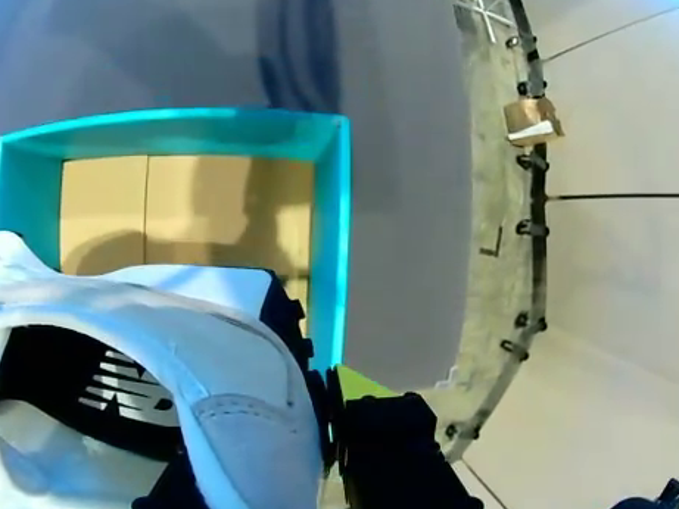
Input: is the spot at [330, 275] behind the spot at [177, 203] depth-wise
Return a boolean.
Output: False
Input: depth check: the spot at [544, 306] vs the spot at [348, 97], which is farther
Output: The spot at [544, 306].
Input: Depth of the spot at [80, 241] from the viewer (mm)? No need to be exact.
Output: 308 millimetres.
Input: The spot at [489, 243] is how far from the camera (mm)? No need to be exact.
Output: 1367 millimetres.
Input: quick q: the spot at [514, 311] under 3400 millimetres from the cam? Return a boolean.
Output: True
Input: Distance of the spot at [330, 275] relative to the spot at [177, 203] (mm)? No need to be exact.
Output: 214 millimetres.
